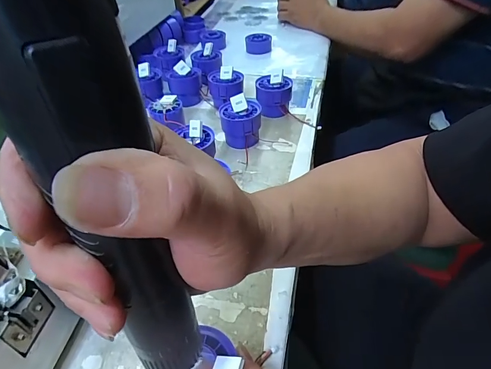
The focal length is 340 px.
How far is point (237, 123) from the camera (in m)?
0.44
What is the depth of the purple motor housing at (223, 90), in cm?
53.5
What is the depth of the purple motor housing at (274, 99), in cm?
51.6
